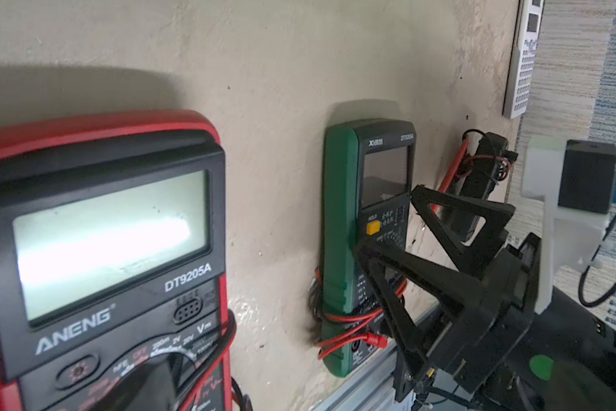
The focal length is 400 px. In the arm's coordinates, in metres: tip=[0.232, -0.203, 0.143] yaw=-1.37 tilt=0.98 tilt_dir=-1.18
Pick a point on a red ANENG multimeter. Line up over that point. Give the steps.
Red ANENG multimeter: at (78, 216)
Where the gripper would land: (153, 259)
Gap right in the picture ≈ -0.019 m
Gap up in the picture ≈ 0.024 m
Picture right, in the arm's axes = (cos(yaw), sin(yaw)) = (cos(-1.37), sin(-1.37)) = (0.199, -0.980)
Picture up, in the arm's axes = (-sin(yaw), cos(yaw)) = (0.980, 0.199)
Move = gap right × picture right + gap up × picture up = -0.019 × (0.199, -0.980) + 0.024 × (0.980, 0.199) = (0.020, 0.023) m
New position = tip + move = (0.232, -0.203) + (0.020, 0.023) = (0.252, -0.180) m
Distance to move = √(0.020² + 0.023²) = 0.030 m
Lined up already (within 0.02 m)? 0.030 ≥ 0.02, so no
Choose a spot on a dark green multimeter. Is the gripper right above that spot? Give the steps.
Dark green multimeter: at (370, 147)
Where the gripper would land: (153, 259)
Gap right in the picture ≈ 0.146 m
Gap up in the picture ≈ 0.004 m
Picture right, in the arm's axes = (cos(yaw), sin(yaw)) = (cos(-1.37), sin(-1.37)) = (0.199, -0.980)
Picture up, in the arm's axes = (-sin(yaw), cos(yaw)) = (0.980, 0.199)
Move = gap right × picture right + gap up × picture up = 0.146 × (0.199, -0.980) + 0.004 × (0.980, 0.199) = (0.033, -0.142) m
New position = tip + move = (0.232, -0.203) + (0.033, -0.142) = (0.265, -0.345) m
Distance to move = √(0.033² + (-0.142)²) = 0.146 m
Lined up (within 0.02 m)? 0.146 ≥ 0.02, so no
